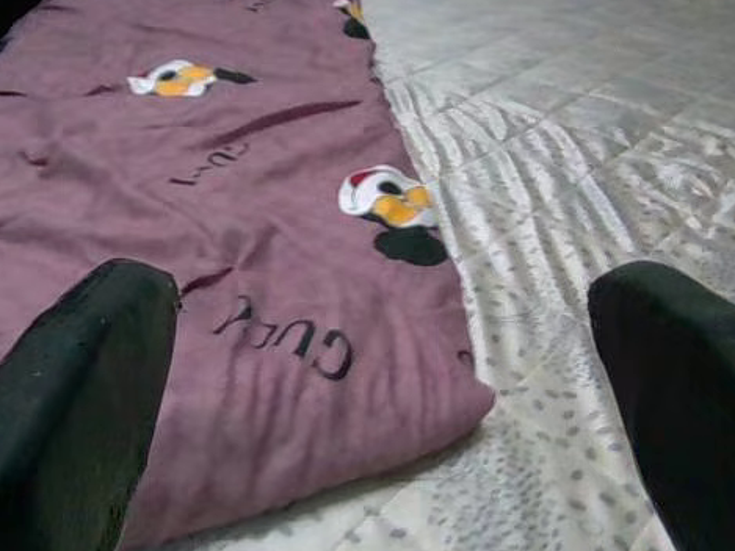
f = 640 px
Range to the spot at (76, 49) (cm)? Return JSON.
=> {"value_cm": 74.4}
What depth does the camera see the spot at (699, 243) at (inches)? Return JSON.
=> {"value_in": 20.1}
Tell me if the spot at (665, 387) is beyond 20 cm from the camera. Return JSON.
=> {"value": false}
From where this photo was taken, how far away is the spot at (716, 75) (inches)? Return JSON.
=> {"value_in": 32.2}
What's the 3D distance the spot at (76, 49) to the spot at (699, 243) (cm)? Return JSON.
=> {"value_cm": 70.0}
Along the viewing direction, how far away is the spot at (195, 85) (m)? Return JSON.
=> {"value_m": 0.666}
